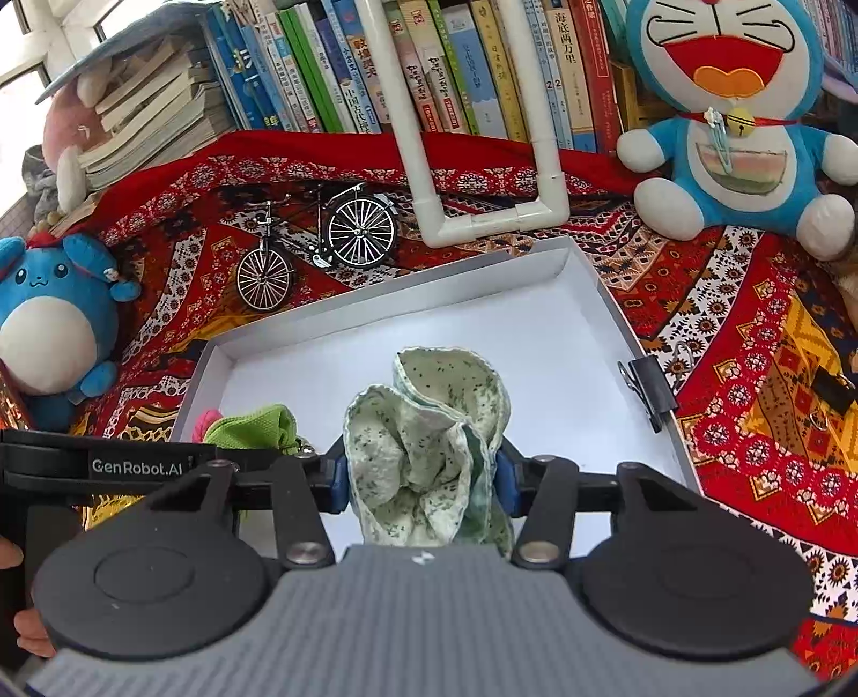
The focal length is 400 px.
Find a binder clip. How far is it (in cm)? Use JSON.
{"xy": [649, 392], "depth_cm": 16.3}
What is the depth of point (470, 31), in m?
0.29
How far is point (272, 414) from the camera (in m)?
0.19
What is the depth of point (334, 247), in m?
0.36
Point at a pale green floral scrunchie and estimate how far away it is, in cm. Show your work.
Pixel: (424, 429)
Endpoints: (346, 453), (497, 450)
Size in pixels = √((497 − 346)² + (453 − 450)²) = 151 px
Physical size ≈ 4.6 cm
Distance from the camera = focal length × physical size / size in pixels = 400 × 4.6 / 151 = 12.2 cm
